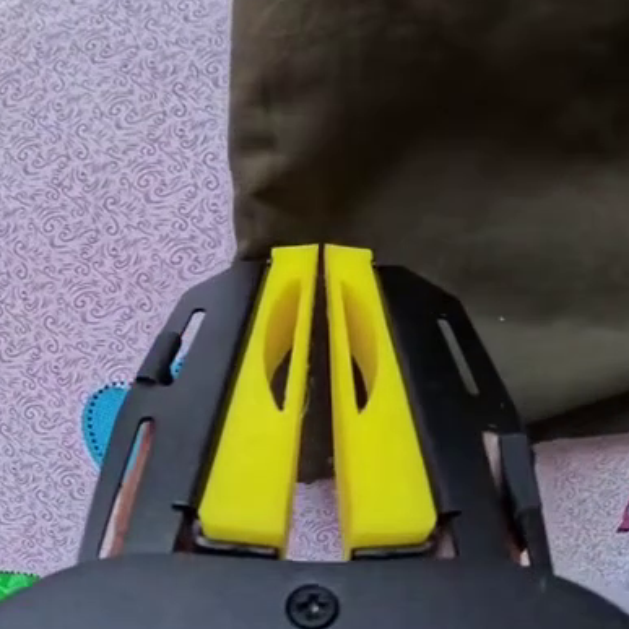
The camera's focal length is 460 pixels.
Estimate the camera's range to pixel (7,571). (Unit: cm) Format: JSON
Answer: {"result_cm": 20.6}
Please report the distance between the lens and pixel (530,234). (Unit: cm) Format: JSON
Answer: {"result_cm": 19.8}
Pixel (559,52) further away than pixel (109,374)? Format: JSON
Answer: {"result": false}
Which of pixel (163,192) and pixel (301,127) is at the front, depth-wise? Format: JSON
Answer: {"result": "pixel (301,127)"}
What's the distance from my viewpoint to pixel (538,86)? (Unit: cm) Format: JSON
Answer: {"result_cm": 17.2}
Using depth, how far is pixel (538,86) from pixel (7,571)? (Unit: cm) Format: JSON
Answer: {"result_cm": 37.3}
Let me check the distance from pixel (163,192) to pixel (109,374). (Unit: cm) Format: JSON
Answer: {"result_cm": 8.9}
